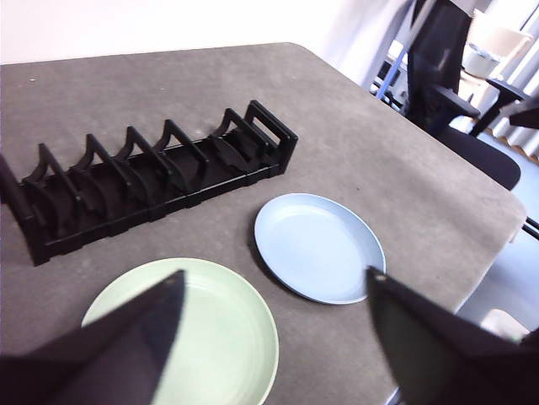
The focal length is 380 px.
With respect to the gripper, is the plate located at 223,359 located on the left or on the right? left
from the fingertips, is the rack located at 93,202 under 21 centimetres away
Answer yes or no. no
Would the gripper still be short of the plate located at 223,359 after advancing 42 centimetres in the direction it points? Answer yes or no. no
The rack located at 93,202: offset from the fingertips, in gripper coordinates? 22.9 centimetres to the left, 9.6 centimetres down, 33.7 centimetres forward
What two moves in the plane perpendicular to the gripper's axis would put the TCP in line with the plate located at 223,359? 5.6 centimetres to the left, 22.7 centimetres down
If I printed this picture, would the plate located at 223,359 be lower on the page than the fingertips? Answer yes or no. yes
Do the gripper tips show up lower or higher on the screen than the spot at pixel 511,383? higher
